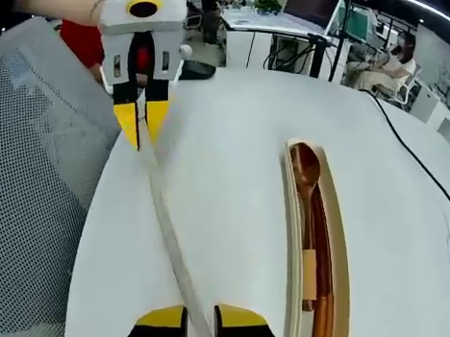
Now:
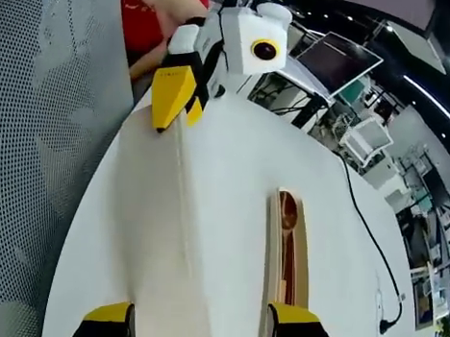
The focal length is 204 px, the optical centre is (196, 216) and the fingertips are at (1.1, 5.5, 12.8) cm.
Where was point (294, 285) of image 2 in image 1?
[330, 252]
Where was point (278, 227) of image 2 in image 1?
[292, 187]
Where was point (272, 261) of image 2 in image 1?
[292, 230]
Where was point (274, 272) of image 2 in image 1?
[295, 241]
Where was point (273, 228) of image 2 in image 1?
[289, 189]
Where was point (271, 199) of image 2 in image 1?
[284, 156]
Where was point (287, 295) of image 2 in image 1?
[319, 266]
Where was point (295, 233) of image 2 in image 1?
[323, 190]
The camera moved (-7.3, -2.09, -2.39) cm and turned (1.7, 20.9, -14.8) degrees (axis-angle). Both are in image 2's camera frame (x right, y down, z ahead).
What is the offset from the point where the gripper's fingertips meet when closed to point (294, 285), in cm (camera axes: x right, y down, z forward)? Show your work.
In image 1: (330, 252)
Lens distortion: large, but it mostly cancels out here
Without the rotation = (330, 252) rotated by (-1.7, -20.9, 14.8) degrees = (230, 273)
Disparity in x = 230 - 294 = -64 px
Pixels from centre = 230 - 196 = 34 px
Depth = (focal length * move right - pixels from centre * move ahead) / disparity = (204 * (-7.3) - 34 * (-2.39)) / (-64) = (-1489.2 - (-81.26)) / (-64) = -1407.94 / (-64) = 22.0 cm
Right of the camera ≈ 12.1 cm
Down from the camera ≈ 8.5 cm
From the fingertips = (right, down, depth) - fingertips = (12.1, 8.5, 22.0) - (1.1, 5.5, 12.8) = (11.0, 3.0, 9.2) cm
Between the fingers? no
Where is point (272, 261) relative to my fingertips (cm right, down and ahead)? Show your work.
In image 1: (292, 230)
Lens distortion: small
Without the rotation = (292, 230) rotated by (-1.7, -20.9, 14.8) degrees = (206, 247)
Disparity in x = 206 - 272 = -66 px
Pixels from centre = 206 - 196 = 10 px
Depth = (focal length * move right - pixels from centre * move ahead) / disparity = (204 * (-7.3) - 10 * (-2.39)) / (-66) = (-1489.2 - (-23.9)) / (-66) = -1465.3 / (-66) = 22.2 cm
Right of the camera ≈ 8.9 cm
Down from the camera ≈ 5.3 cm
From the fingertips = (right, down, depth) - fingertips = (8.9, 5.3, 22.2) - (1.1, 5.5, 12.8) = (7.8, -0.2, 9.4) cm
Between the fingers? no
